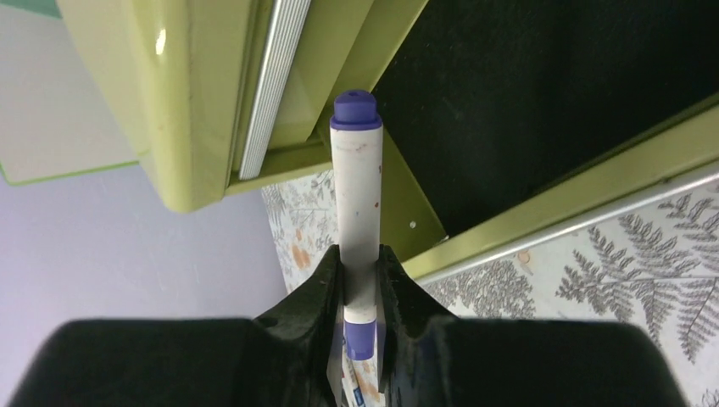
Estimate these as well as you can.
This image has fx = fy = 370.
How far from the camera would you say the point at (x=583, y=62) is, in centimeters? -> Roughly 16.0 centimetres.
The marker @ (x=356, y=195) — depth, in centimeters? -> Close to 10.6 centimetres.
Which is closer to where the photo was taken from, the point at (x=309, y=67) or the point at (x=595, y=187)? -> The point at (x=595, y=187).
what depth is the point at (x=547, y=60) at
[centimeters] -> Around 17.1 centimetres.
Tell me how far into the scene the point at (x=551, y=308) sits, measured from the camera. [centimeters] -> 22.4 centimetres or so.
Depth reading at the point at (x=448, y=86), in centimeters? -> About 22.0 centimetres from the camera.
